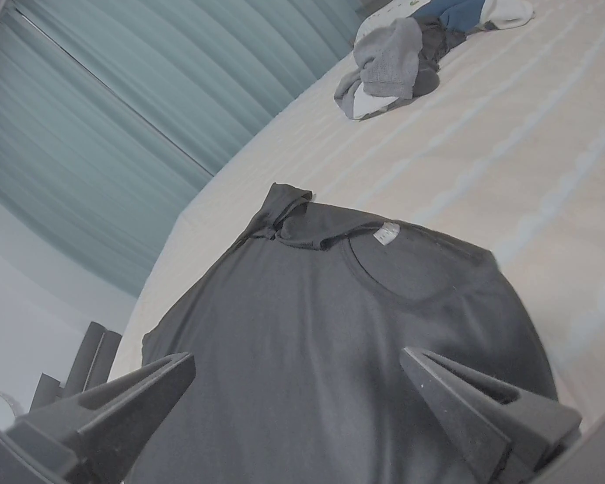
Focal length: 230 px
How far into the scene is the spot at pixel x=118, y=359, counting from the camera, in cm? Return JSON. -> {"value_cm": 59.1}
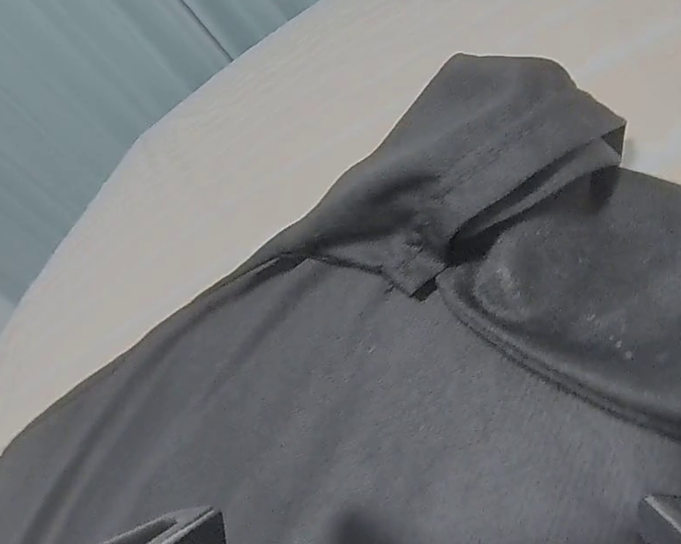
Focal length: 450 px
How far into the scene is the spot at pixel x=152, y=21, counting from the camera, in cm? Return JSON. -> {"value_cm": 125.8}
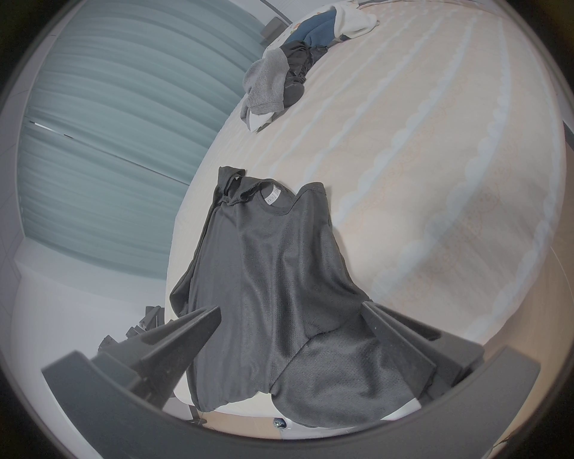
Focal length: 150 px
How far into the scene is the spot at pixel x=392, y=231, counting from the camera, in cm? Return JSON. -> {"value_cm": 10.8}
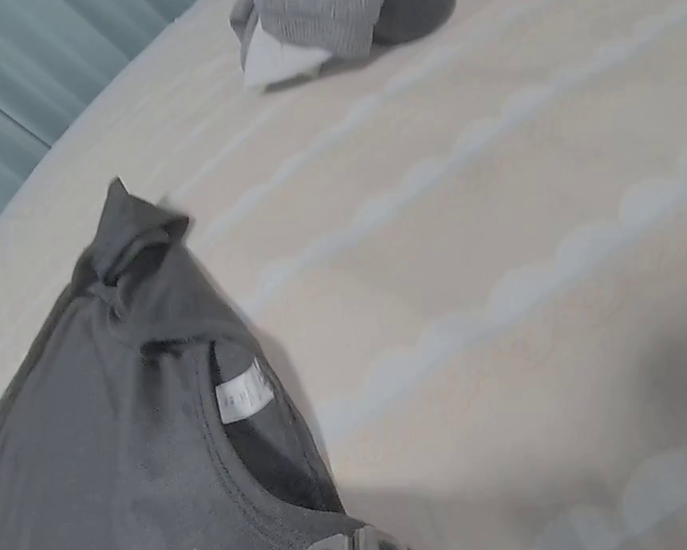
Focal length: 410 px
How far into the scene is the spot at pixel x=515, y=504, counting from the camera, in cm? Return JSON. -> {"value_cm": 10.1}
